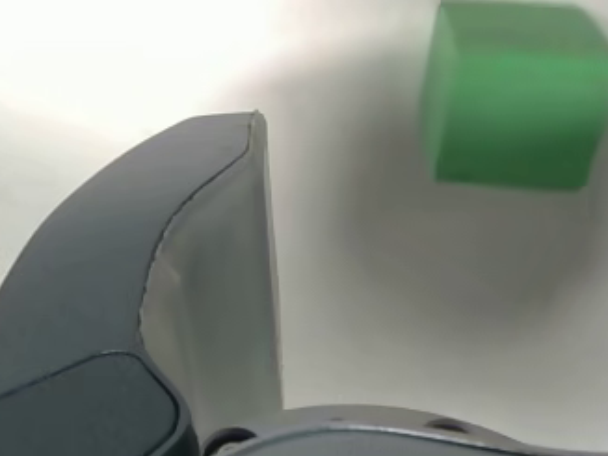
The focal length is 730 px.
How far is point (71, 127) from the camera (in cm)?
24.3
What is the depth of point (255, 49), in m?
0.223
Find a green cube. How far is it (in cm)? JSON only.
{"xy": [519, 88], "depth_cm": 17.8}
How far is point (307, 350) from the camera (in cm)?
28.6
